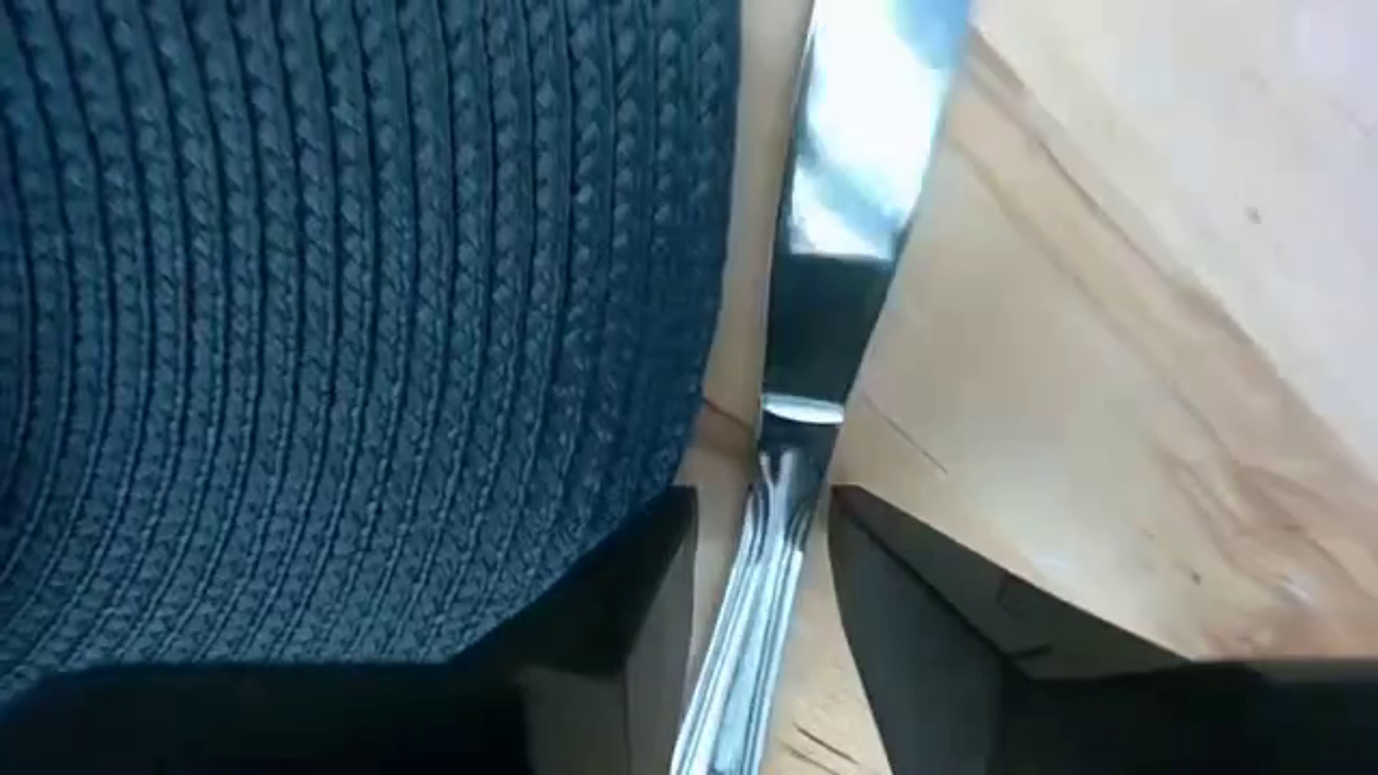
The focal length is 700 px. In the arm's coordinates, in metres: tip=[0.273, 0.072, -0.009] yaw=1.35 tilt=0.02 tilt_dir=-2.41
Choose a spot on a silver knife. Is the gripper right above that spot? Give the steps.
Silver knife: pixel (883, 50)
Where the gripper would land: (762, 510)
Offset right in the image: about 0.012 m
Offset up in the image: about 0.065 m
Image right, in the arm's axes = (cos(yaw), sin(yaw)) = (cos(1.35), sin(1.35)) = (0.219, 0.976)
Image up, in the arm's axes = (-sin(yaw), cos(yaw)) = (-0.976, 0.219)
Move = offset right * image right + offset up * image up = 0.012 * (0.219, 0.976) + 0.065 * (-0.976, 0.219) = (-0.061, 0.026) m
Goal = tip + move = (0.273, 0.072) + (-0.061, 0.026) = (0.212, 0.098) m
Length of the move = sqrt((-0.061)^2 + 0.026^2) = 0.066 m
Lined up (within 0.02 m)? 0.066 >= 0.02, so no
